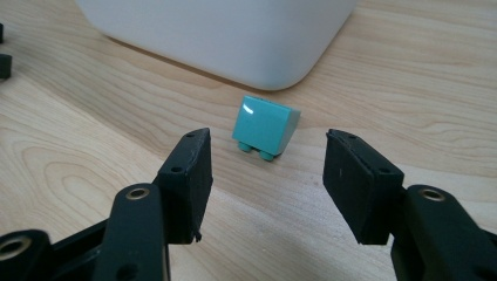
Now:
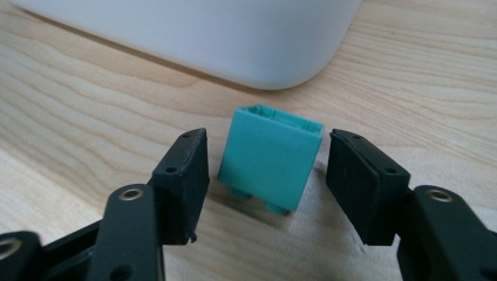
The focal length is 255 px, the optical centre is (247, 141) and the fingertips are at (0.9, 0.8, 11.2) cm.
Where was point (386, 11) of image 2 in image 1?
[356, 42]
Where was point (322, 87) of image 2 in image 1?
[305, 90]
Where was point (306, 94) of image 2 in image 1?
[293, 94]
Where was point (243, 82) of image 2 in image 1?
[251, 84]
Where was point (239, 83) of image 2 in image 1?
[249, 86]
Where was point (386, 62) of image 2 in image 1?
[350, 76]
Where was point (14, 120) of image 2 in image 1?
[106, 105]
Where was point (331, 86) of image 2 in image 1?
[310, 90]
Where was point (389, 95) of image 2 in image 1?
[349, 96]
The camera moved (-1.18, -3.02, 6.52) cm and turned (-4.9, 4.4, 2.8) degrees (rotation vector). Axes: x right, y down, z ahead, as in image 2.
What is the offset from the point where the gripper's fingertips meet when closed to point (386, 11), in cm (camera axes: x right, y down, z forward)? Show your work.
Same point in image 1: (356, 42)
Lens distortion: small
With the camera's turn undone = (356, 42) rotated by (4.9, -4.4, -2.8) degrees = (332, 14)
Disparity in x = 332 − 386 = -54 px
Pixels from centre = 332 − 247 = 85 px
Depth = (focal length × move right − pixels from centre × move ahead) / disparity = (255 × (-1.18) − 85 × 6.52) / (-54) = (-300.9 − 554.2) / (-54) = -855.1 / (-54) = 15.8 cm
Right of the camera ≈ 8.7 cm
Down from the camera ≈ -8.2 cm
From the fingertips = (right, down, depth) − fingertips = (8.7, -8.2, 15.8) − (0.9, 0.8, 11.2) = (7.8, -9.0, 4.6) cm
Would closing now pinch that exact spot? no
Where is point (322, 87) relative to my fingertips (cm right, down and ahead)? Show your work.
Same point in image 1: (305, 90)
Lens distortion: small
With the camera's turn undone = (305, 90) rotated by (4.9, -4.4, -2.8) degrees = (283, 65)
Disparity in x = 283 − 322 = -39 px
Pixels from centre = 283 − 247 = 36 px
Depth = (focal length × move right − pixels from centre × move ahead) / disparity = (255 × (-1.18) − 36 × 6.52) / (-39) = (-300.9 − 234.72) / (-39) = -535.62 / (-39) = 13.7 cm
Right of the camera = (x − centre x) × depth / focal length = (322 − 247) × 13.7 / 255 = 4.0 cm
Down from the camera = (y − centre y) × depth / focal length = (87 − 141) × 13.7 / 255 = -2.9 cm
From the fingertips = (right, down, depth) − fingertips = (4.0, -2.9, 13.7) − (0.9, 0.8, 11.2) = (3.1, -3.7, 2.5) cm
Would closing now pinch that exact spot? no
